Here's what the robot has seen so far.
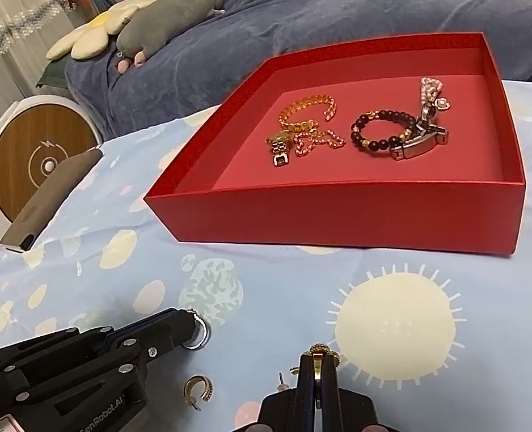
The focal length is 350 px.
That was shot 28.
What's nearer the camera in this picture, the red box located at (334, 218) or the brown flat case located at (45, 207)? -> The red box.
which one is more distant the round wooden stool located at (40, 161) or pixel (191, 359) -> The round wooden stool located at (40, 161).
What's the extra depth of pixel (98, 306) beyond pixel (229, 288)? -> Approx. 4.9 cm.
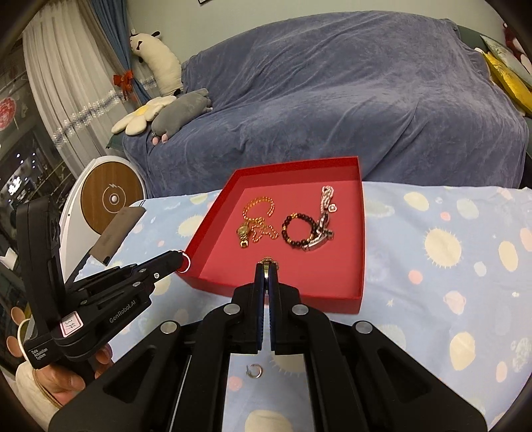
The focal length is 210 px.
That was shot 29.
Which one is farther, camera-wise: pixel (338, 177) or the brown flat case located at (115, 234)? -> The brown flat case located at (115, 234).
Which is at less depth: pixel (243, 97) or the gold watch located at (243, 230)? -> The gold watch located at (243, 230).
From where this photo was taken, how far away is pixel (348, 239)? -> Approx. 26.5 cm.
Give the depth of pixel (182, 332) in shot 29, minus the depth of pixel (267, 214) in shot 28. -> -13.8 cm.
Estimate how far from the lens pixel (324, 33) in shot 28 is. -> Approx. 71.7 cm.
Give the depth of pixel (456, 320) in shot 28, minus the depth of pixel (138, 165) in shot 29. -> -95.2 cm.
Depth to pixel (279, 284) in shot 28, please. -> Approx. 20.3 cm.
